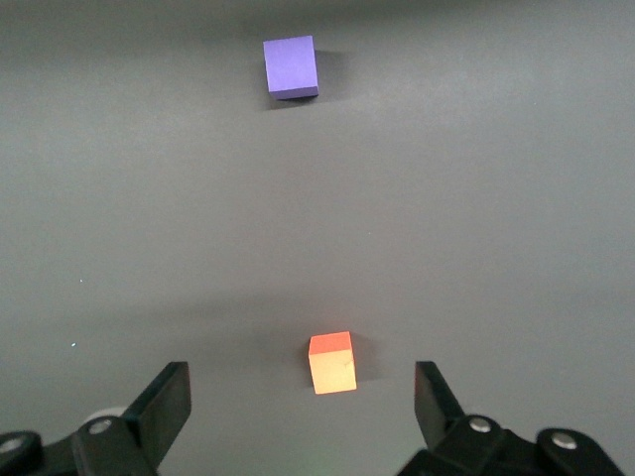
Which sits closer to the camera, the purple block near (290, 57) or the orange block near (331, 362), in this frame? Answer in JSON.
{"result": "purple block"}

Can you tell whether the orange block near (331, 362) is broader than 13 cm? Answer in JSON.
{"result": false}

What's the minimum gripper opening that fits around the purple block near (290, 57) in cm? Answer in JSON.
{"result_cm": 6.3}

